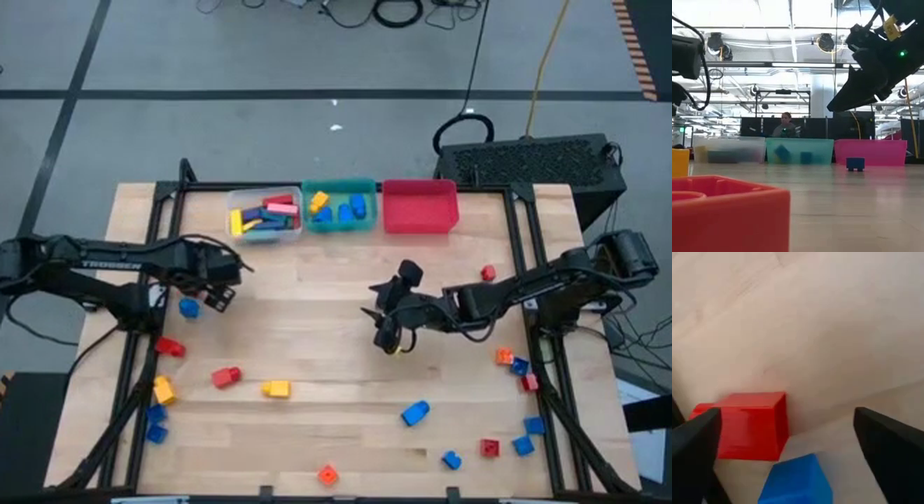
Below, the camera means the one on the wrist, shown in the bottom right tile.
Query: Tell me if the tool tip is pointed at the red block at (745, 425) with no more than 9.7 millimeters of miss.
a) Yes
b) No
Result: b
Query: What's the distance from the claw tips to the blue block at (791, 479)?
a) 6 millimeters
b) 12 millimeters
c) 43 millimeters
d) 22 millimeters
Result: c
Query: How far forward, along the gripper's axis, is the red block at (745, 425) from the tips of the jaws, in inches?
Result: 0.3 inches
